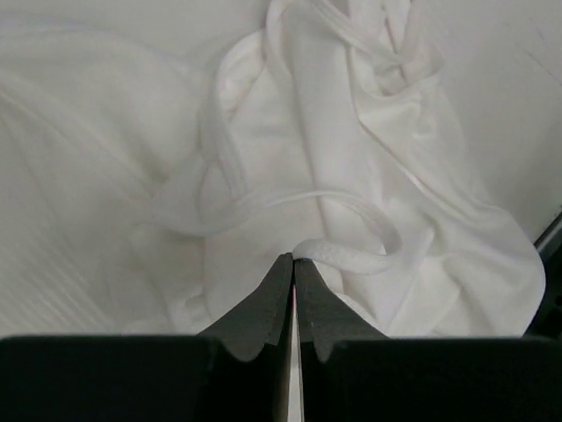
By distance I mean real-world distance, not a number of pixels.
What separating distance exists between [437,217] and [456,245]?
1.8 cm

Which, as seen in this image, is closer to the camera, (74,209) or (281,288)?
(281,288)

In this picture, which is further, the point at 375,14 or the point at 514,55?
the point at 514,55

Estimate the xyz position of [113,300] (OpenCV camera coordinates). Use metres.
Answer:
(-0.077, 0.041, 0.193)

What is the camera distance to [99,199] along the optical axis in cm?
19.4

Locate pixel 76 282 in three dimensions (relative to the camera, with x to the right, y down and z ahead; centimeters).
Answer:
(-9.4, 3.3, 19.3)

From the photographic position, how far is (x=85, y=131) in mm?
192

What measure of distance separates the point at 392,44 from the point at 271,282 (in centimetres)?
16.8

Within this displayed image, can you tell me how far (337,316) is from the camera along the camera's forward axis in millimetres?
89

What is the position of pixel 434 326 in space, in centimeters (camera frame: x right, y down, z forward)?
(7.9, 6.0, 20.8)

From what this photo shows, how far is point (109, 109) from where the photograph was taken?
0.19 m

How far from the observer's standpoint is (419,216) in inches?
7.83

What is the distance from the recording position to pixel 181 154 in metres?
0.20

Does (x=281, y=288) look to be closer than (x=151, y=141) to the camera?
Yes

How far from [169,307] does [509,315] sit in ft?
0.56

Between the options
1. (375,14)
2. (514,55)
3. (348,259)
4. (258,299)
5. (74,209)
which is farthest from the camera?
(514,55)

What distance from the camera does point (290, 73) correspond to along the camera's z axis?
0.648 ft

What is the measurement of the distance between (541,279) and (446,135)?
0.09 meters

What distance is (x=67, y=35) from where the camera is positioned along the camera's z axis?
19.0cm

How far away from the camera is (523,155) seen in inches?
9.48

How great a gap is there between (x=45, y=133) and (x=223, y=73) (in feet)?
0.28

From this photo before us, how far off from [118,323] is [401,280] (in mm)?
131

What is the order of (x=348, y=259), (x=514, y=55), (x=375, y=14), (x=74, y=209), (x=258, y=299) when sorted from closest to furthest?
(x=258, y=299) → (x=348, y=259) → (x=74, y=209) → (x=375, y=14) → (x=514, y=55)
